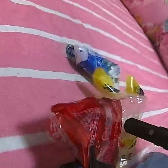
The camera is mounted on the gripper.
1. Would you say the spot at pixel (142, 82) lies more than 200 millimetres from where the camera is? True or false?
True.
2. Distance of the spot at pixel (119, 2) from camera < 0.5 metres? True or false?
False.
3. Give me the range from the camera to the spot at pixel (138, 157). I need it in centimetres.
Roughly 21.6 centimetres.
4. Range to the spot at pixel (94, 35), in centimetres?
The camera is 31.5 centimetres from the spot at pixel (94, 35).
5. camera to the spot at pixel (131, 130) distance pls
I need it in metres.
Depth: 0.166 metres.
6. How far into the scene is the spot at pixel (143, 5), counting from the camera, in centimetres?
Close to 71.6 centimetres.
